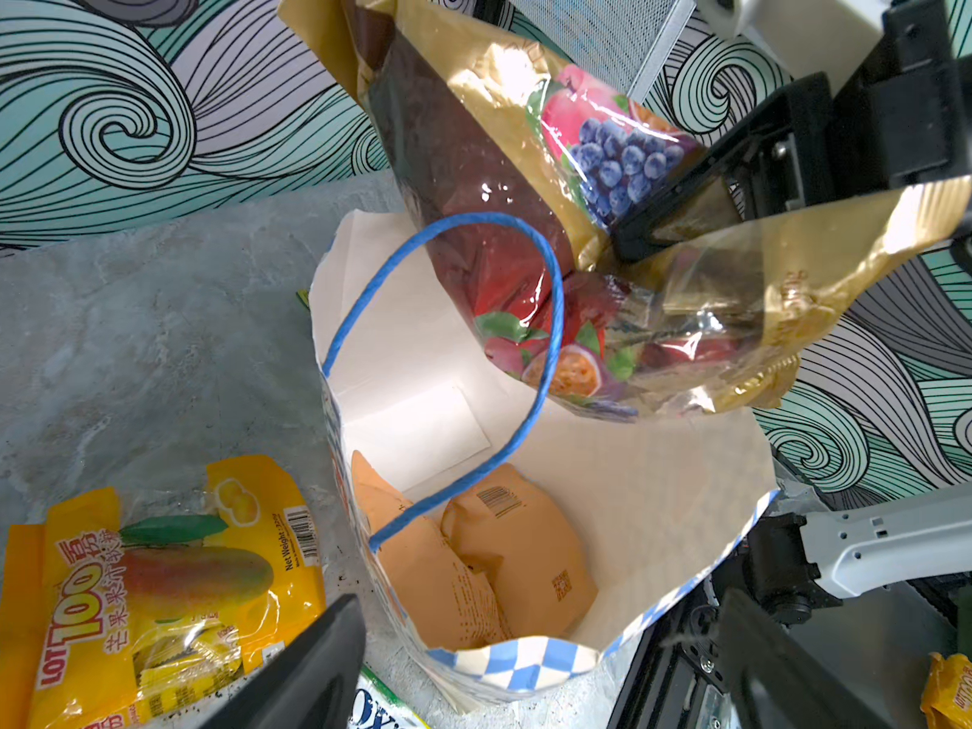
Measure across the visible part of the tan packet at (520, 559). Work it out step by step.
Actual size ≈ 9.1 cm
Opposite edges: (489, 582), (570, 525)
Apparent size = √((570 − 489)² + (582 − 525)²) = 99 px
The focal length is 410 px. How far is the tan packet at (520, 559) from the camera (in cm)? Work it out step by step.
Distance = focal length × actual size / apparent size = 410 × 9.1 / 99 = 37.7 cm
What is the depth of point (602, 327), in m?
0.161
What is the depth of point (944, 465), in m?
0.598
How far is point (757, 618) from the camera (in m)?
0.081
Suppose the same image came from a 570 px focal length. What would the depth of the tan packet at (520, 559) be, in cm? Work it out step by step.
Distance = focal length × actual size / apparent size = 570 × 9.1 / 99 = 52.4 cm
